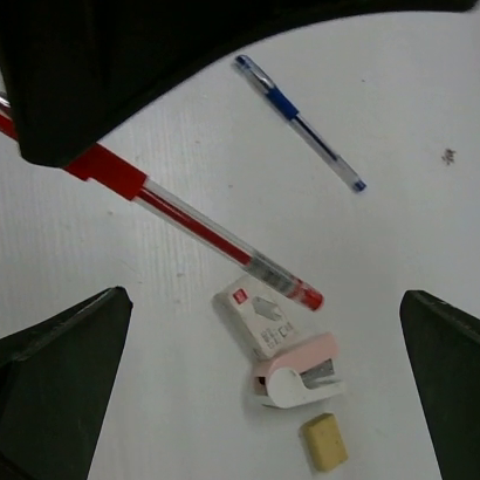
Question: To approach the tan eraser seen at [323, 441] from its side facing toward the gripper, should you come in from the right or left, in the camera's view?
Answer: left

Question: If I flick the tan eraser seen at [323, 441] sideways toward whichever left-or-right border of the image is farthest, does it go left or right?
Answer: left

